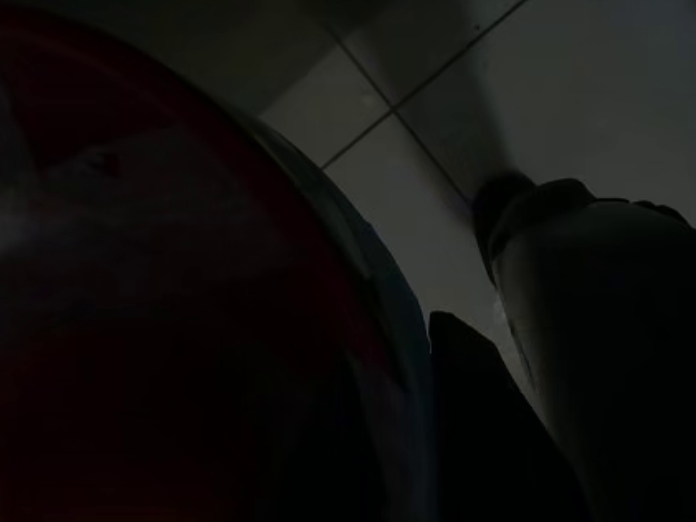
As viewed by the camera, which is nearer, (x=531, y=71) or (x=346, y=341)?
(x=346, y=341)

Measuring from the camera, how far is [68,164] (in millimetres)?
138

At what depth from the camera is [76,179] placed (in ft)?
0.465

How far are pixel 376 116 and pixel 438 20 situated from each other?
0.102 metres

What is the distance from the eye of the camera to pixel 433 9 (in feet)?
1.945

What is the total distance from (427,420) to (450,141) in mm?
567

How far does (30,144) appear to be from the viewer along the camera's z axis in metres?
0.135

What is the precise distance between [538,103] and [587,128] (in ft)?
0.168

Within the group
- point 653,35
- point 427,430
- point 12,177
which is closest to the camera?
point 427,430

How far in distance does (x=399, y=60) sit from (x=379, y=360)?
1.859ft

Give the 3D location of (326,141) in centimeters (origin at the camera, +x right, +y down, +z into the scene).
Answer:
(-2.0, -11.5, 63.7)

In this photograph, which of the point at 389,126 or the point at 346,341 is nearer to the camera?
the point at 346,341

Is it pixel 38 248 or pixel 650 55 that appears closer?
pixel 38 248

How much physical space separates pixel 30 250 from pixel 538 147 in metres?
0.529

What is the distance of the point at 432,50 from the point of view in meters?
0.602

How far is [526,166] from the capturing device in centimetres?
61.9

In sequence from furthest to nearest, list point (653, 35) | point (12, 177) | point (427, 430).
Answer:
point (653, 35) → point (12, 177) → point (427, 430)

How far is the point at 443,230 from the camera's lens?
25.55 inches

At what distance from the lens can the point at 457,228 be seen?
646 millimetres

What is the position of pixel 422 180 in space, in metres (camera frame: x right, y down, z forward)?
(0.072, -0.077, 0.636)

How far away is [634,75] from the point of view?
23.12 inches

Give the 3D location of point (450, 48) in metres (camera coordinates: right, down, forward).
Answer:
(0.093, -0.193, 0.599)

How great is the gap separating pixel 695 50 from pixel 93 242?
585 mm
